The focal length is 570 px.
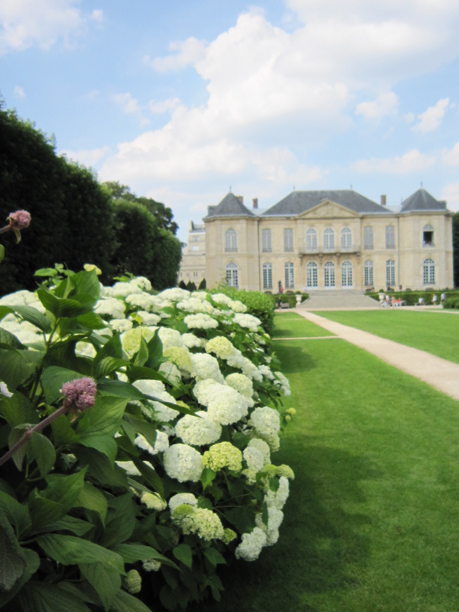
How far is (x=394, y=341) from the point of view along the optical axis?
14451 mm

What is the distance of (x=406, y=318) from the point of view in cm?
2407

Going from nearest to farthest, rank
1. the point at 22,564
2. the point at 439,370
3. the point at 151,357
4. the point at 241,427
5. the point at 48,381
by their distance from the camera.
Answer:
the point at 22,564 → the point at 48,381 → the point at 151,357 → the point at 241,427 → the point at 439,370

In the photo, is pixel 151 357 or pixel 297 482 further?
pixel 297 482

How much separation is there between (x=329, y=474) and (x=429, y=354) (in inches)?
304

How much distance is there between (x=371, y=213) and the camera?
199 ft

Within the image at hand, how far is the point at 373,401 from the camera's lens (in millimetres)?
7706

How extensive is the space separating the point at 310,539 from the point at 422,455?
2145mm

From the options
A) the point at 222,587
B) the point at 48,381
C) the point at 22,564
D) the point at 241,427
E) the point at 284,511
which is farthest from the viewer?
the point at 284,511

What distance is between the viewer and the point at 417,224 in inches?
2300

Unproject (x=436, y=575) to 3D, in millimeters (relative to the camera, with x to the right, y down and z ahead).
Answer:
(1207, 1577, 3175)

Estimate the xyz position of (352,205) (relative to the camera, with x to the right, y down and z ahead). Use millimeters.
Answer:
(13620, -11139, 62497)

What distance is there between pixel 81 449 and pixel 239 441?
5.97 feet

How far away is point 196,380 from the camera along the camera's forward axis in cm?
326

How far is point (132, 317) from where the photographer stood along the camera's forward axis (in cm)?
354

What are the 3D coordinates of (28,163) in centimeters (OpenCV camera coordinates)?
(-388, -276, 1137)

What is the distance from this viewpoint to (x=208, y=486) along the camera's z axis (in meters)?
2.75

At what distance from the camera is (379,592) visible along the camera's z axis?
3.02m

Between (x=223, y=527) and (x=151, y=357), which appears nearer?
(x=151, y=357)

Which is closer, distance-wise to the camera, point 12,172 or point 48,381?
point 48,381

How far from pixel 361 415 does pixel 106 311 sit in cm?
427

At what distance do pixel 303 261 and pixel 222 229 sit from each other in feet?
30.6

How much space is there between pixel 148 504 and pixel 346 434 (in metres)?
4.33
